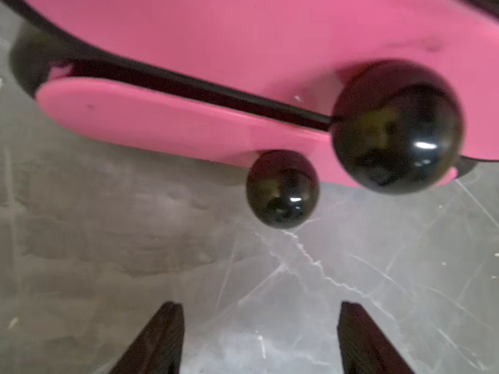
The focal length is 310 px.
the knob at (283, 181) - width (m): 0.03
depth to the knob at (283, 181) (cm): 12
